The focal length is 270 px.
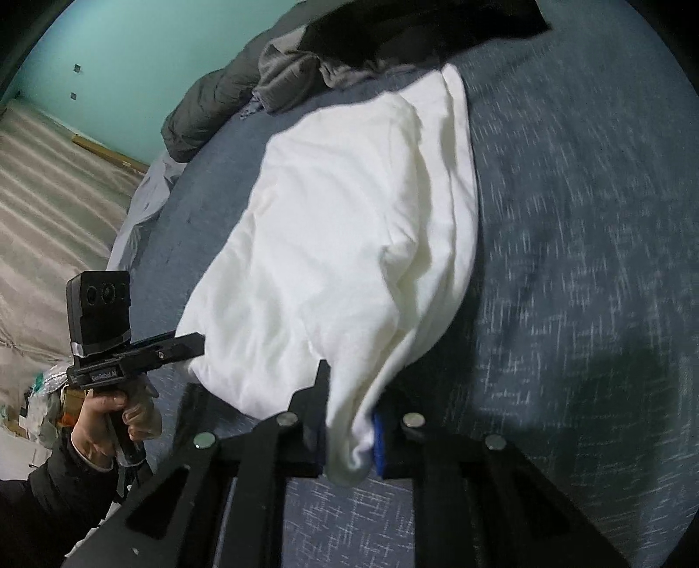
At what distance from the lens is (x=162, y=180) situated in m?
1.005

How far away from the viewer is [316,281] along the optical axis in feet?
0.514

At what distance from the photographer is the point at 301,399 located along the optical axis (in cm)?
9.3

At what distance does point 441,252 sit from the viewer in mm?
134

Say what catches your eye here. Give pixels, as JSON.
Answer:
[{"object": "striped floor", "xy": [44, 197]}]

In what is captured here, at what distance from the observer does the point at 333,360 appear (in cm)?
10.8

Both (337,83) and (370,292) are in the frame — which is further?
(337,83)

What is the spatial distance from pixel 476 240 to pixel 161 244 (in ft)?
2.942

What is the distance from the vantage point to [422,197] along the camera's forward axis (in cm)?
14.8

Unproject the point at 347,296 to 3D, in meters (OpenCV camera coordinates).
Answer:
(-0.002, -0.001, 0.127)

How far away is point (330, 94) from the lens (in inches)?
13.87

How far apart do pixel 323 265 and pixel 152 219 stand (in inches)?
47.74

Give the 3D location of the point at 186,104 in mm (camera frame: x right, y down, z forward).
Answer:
(-697, -816, 759)

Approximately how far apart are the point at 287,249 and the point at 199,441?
0.499ft

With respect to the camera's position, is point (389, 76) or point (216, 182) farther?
point (216, 182)

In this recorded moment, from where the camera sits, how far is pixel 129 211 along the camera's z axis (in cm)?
117.0

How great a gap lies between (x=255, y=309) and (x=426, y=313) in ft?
0.392

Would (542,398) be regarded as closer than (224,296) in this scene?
Yes
